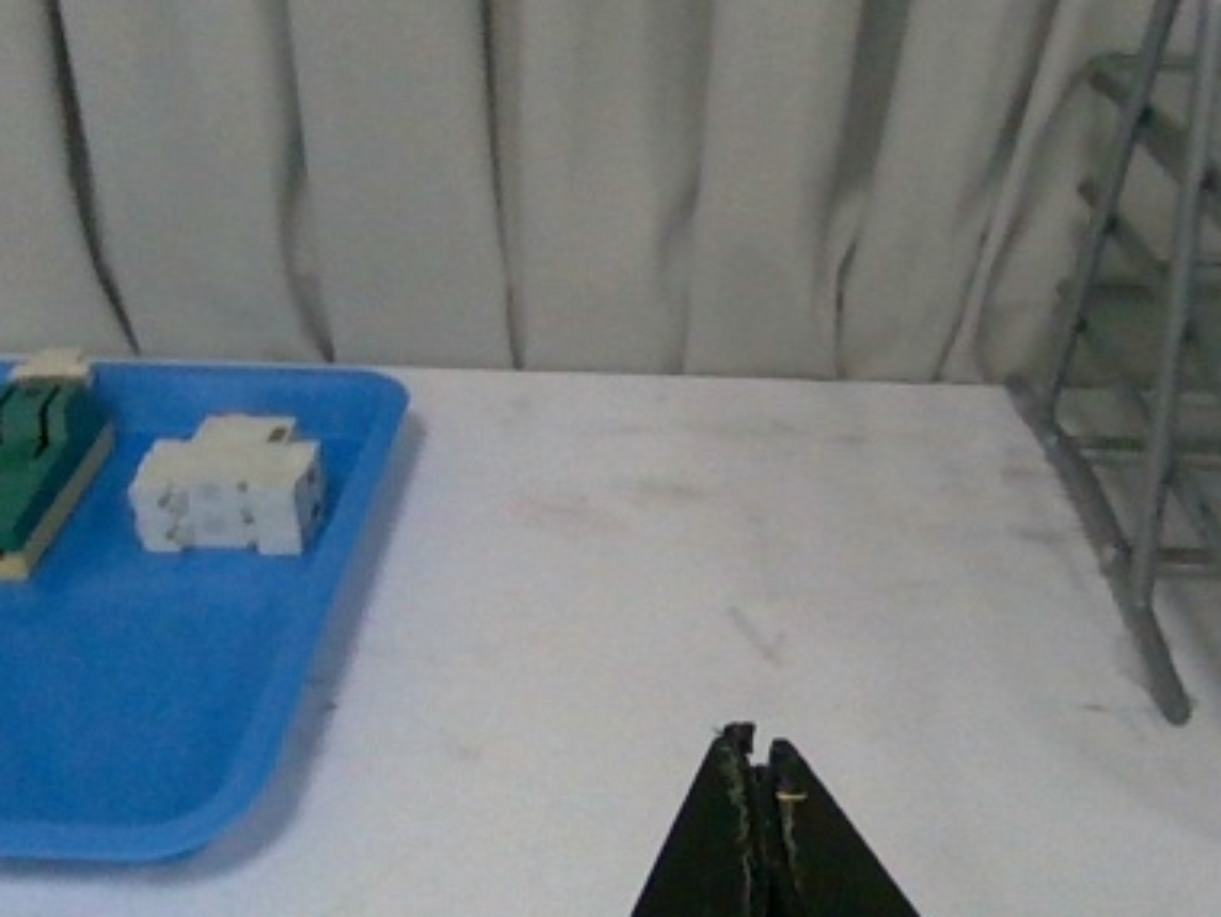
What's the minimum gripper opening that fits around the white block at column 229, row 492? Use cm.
around 8.4 cm
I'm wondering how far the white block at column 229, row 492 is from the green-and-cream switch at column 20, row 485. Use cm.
around 10.1 cm
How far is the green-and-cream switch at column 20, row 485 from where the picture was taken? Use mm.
around 572 mm
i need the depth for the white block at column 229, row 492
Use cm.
around 55.6 cm
